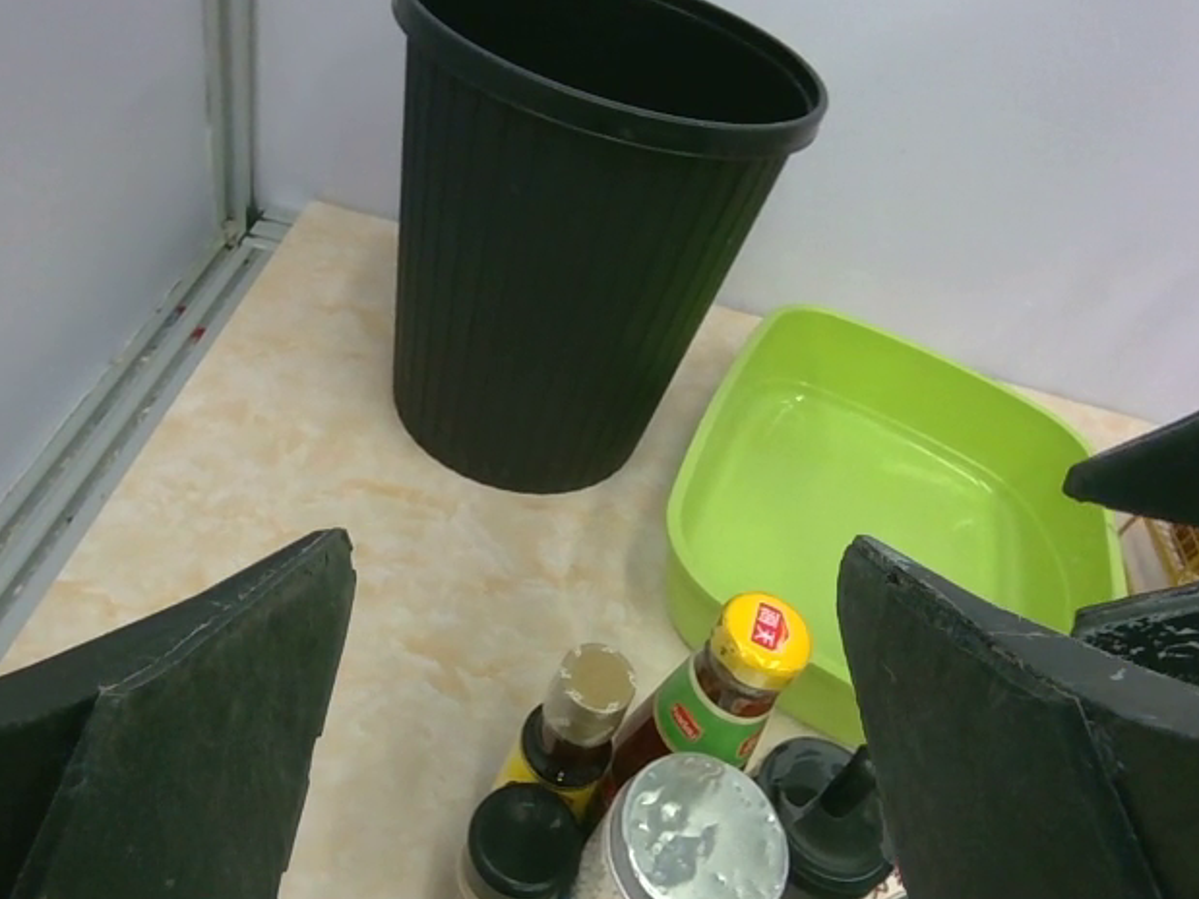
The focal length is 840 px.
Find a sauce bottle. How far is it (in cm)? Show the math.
Position in the image: (707, 708)
Edge pixels: (662, 684), (749, 759)
Apparent span = sqrt((749 - 662)^2 + (759 - 684)^2) = 115 px
Actual span ≈ 4.1 cm
Distance = focal length * actual span / apparent span = 840 * 4.1 / 115 = 29.9 cm
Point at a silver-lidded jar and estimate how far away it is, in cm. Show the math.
Position in the image: (684, 849)
Edge pixels: (595, 832), (781, 832)
Apparent span = 781 - 595 = 186 px
Actual span ≈ 6.1 cm
Distance = focal length * actual span / apparent span = 840 * 6.1 / 186 = 27.5 cm
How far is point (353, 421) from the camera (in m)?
0.57
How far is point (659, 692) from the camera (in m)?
0.32
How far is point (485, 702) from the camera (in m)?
0.44
